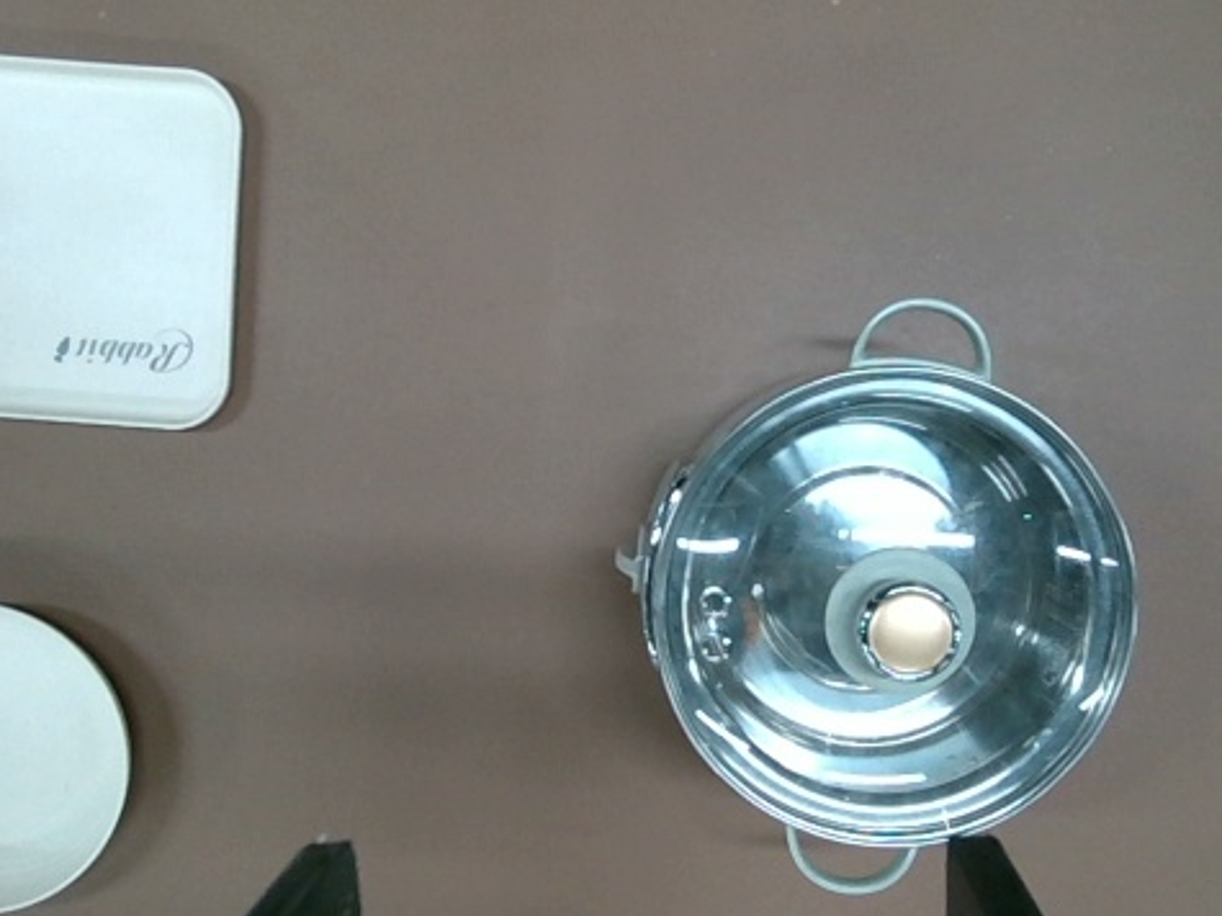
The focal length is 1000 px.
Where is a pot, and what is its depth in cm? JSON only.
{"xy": [881, 572], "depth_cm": 45.8}
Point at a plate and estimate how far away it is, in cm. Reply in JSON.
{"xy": [6, 721], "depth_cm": 63.5}
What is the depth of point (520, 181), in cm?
61.3
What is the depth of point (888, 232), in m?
0.613
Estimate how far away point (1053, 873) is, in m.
0.638
